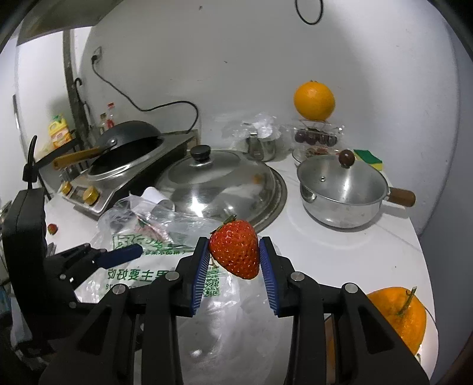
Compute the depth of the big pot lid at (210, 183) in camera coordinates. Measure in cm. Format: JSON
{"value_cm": 31.8}
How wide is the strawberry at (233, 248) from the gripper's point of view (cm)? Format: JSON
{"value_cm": 4.0}
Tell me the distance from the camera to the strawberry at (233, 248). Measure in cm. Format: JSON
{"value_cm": 10.7}
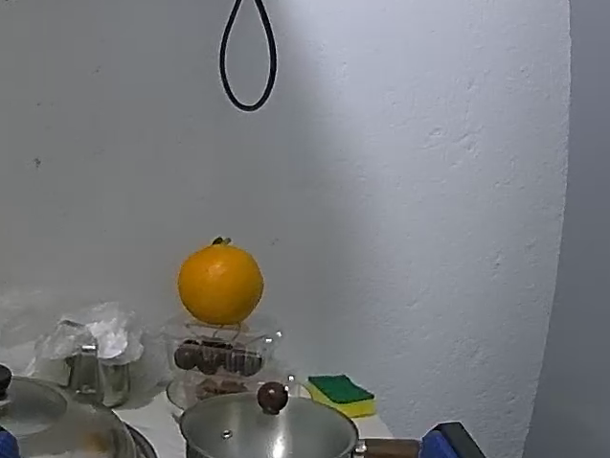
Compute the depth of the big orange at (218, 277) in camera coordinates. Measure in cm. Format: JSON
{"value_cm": 63.0}
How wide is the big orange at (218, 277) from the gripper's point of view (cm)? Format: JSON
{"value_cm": 9.2}
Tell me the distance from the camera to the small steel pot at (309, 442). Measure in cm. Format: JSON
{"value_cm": 54.9}
